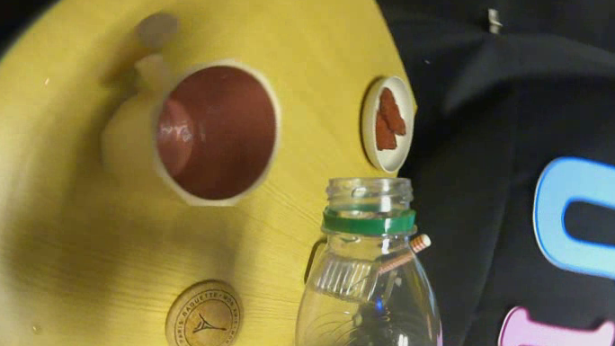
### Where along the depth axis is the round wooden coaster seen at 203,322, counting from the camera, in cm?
Estimated at 23.4 cm.

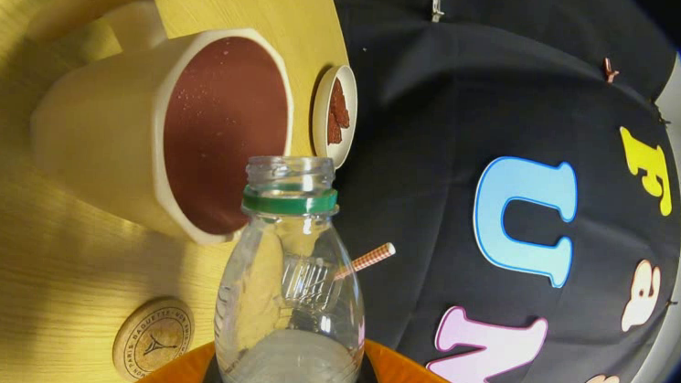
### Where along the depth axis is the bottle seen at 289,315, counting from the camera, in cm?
Estimated at 8.7 cm.

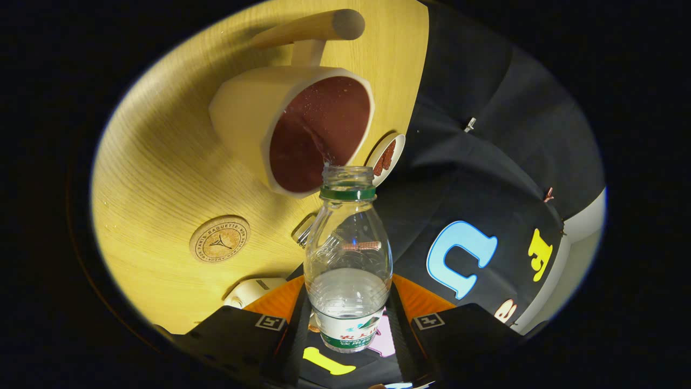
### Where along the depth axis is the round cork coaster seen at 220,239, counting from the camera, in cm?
Estimated at 18.9 cm.

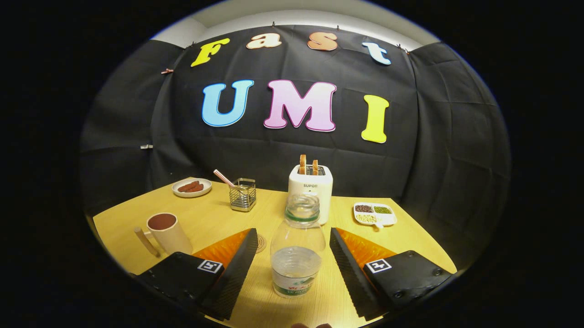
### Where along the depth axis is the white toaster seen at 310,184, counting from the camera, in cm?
Estimated at 35.9 cm.

